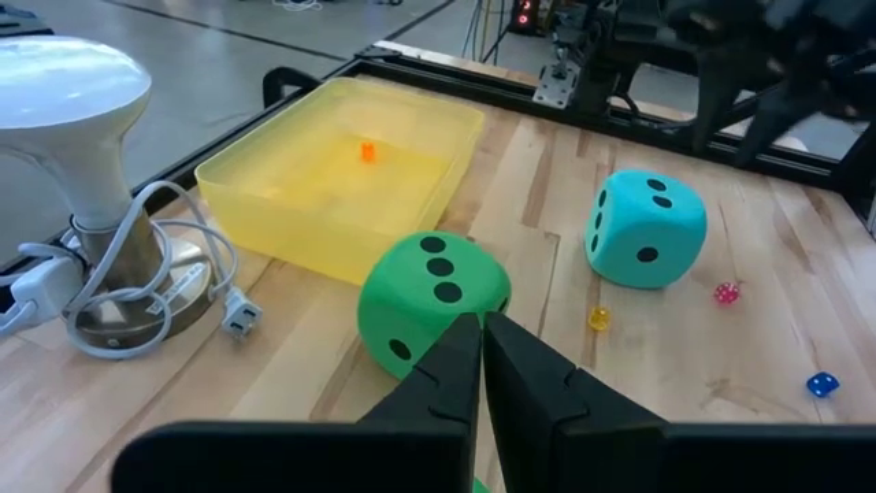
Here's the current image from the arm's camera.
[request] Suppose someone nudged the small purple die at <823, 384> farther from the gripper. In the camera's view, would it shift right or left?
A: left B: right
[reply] B
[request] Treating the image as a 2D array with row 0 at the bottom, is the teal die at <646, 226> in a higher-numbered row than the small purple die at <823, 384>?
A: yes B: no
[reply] A
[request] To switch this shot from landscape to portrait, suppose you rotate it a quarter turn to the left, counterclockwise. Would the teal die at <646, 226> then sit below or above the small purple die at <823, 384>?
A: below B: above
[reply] A
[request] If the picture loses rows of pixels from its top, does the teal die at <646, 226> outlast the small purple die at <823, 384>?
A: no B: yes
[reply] A
